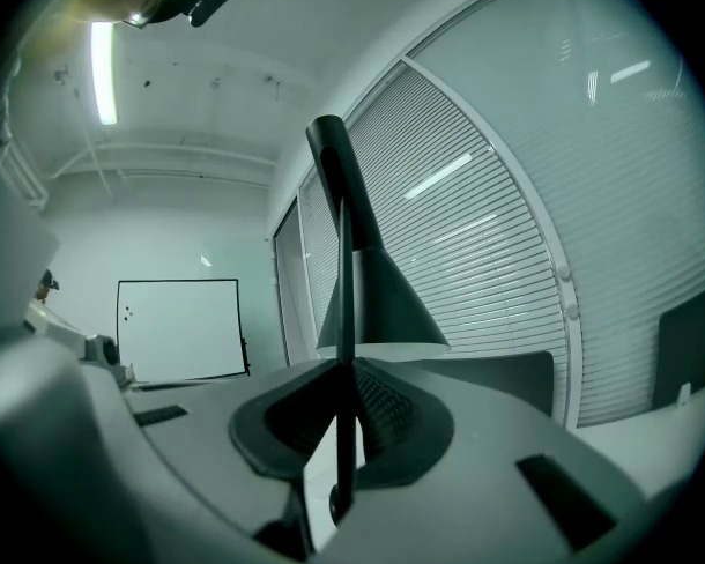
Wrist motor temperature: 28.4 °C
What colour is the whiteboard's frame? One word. Black
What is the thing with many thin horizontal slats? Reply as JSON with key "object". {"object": "window blinds"}
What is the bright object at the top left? A ceiling light
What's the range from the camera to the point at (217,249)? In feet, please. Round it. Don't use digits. six feet
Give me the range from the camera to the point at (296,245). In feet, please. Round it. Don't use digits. six feet
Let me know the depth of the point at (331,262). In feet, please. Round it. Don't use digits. three feet
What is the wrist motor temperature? 28.4 °C
